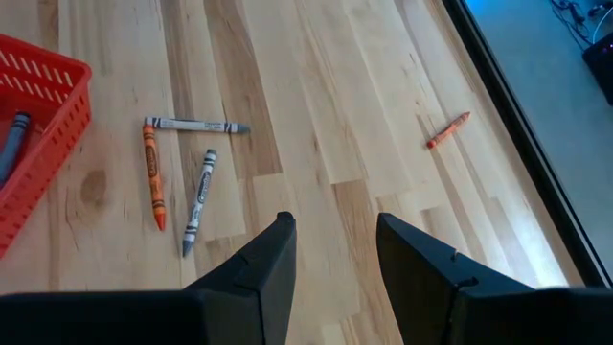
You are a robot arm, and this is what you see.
Keeping the orange basket near x=43, y=77 where it is, which way must the reddish-orange crayon near x=461, y=120 be moved to reach it, right or left?

left

Does the claw lie to the left of the orange crayon near x=147, y=129 here?

no

If the reddish-orange crayon near x=461, y=120 stays put, does the orange crayon near x=147, y=129 need a nudge closer to the camera or farther from the camera to meet it?

farther

With respect to the picture, does the orange crayon near x=147, y=129 head down or up to reach the orange basket near x=43, y=77?

up

The reddish-orange crayon near x=461, y=120 stays put while the orange basket near x=43, y=77 is moved to it. Is that move closer to the camera or farther from the camera?

farther

